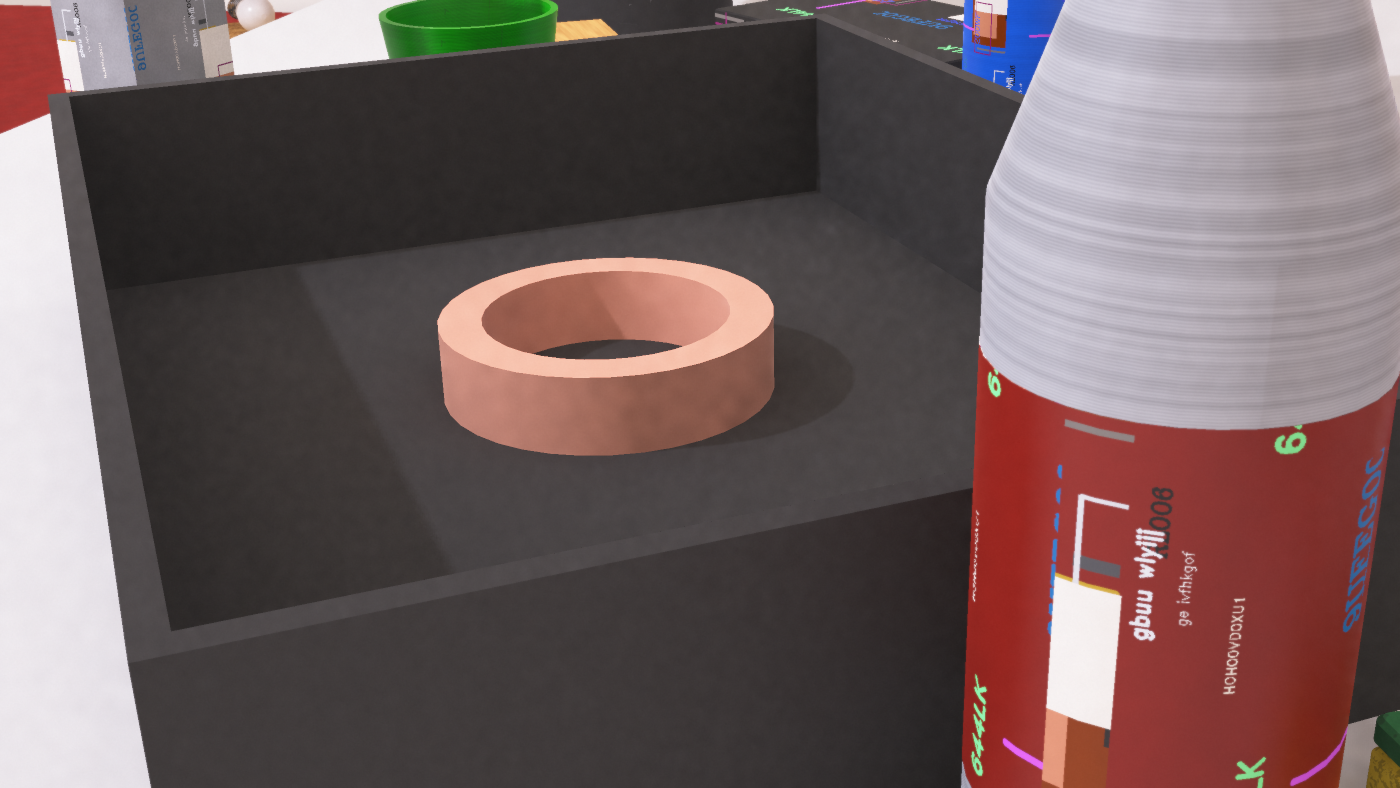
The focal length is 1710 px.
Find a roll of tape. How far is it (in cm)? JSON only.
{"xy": [607, 390], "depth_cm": 47.7}
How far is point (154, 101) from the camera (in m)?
0.607
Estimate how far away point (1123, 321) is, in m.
0.225
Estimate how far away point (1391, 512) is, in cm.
34.2
